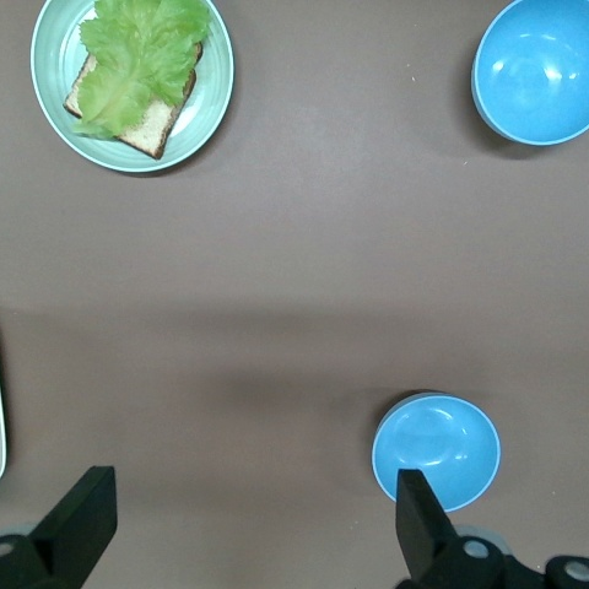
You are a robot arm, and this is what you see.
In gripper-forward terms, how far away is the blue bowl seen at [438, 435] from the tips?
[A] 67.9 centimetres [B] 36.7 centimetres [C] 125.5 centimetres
[B] 36.7 centimetres
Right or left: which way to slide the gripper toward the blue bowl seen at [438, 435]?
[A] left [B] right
[B] right
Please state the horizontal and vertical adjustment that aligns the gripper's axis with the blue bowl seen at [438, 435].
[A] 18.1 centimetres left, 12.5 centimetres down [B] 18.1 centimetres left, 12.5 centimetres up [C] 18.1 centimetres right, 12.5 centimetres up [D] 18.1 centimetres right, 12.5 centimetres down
[D] 18.1 centimetres right, 12.5 centimetres down
